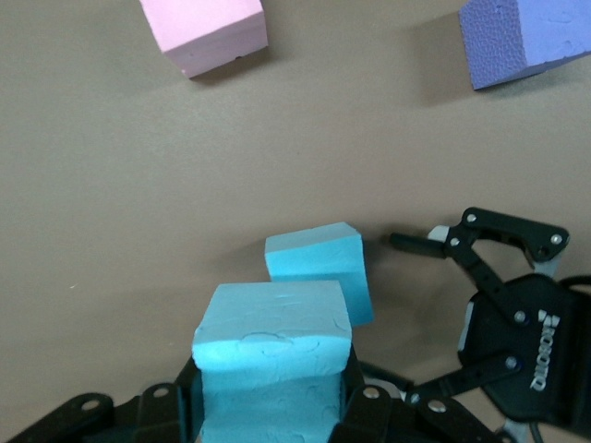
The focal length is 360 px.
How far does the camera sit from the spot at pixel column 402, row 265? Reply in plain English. The spot at pixel column 402, row 265 has a depth from the camera of 28.7 cm.
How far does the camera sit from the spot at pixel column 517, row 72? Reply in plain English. The spot at pixel column 517, row 72 has a depth from the camera of 22.6 cm.
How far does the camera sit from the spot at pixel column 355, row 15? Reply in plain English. The spot at pixel column 355, row 15 has a depth from the camera of 25.8 cm.
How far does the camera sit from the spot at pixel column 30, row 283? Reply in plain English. The spot at pixel column 30, row 283 has a depth from the camera of 26.9 cm.
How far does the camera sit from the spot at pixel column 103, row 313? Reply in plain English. The spot at pixel column 103, row 313 has a depth from the camera of 27.6 cm.
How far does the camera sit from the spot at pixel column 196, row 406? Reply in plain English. The spot at pixel column 196, row 406 has a depth from the camera of 12.5 cm.
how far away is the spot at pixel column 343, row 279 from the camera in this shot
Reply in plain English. The depth of the spot at pixel column 343, row 279 is 21.6 cm.
